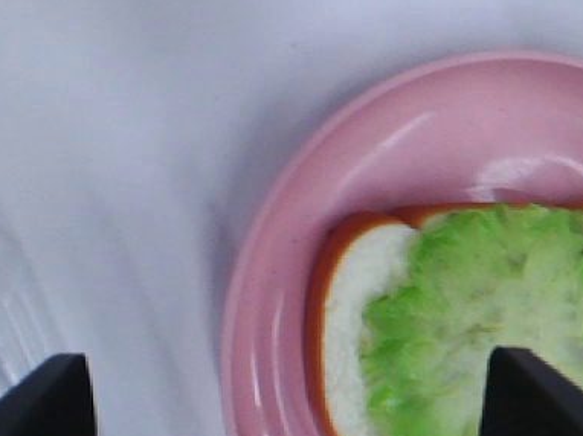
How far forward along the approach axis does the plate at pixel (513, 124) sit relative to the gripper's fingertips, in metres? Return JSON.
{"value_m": 0.164}

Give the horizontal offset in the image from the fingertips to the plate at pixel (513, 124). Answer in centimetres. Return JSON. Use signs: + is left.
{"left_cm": -8.5}

